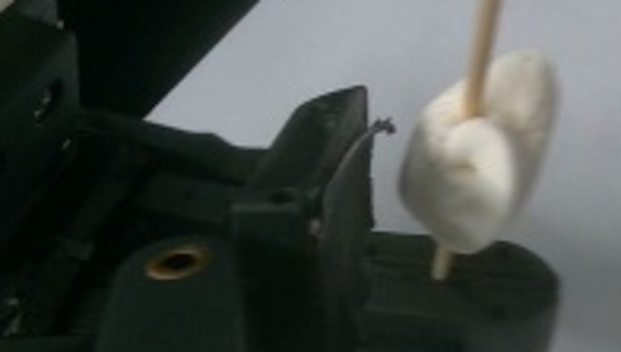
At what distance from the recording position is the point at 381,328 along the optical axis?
0.145 metres

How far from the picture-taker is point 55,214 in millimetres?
170

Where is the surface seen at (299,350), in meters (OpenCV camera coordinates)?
(-0.001, 0.020, 0.082)

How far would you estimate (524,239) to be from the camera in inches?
8.49

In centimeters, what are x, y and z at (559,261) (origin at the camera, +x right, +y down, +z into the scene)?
(7.6, 2.7, 20.3)

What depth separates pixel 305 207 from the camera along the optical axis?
76 mm

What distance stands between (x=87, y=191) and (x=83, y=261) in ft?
0.060

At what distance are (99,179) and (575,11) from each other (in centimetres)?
18.0

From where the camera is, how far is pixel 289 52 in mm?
385

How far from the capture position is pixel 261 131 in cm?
35.8

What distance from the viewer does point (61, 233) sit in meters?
0.167

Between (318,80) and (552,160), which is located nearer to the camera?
(552,160)

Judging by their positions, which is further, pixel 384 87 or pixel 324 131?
pixel 384 87

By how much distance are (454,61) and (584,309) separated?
0.130 m

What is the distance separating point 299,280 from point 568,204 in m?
0.156

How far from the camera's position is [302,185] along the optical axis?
79mm

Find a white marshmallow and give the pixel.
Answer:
[480, 147]

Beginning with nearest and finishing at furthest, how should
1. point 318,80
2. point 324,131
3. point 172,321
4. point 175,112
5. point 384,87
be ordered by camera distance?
point 172,321 → point 324,131 → point 384,87 → point 318,80 → point 175,112
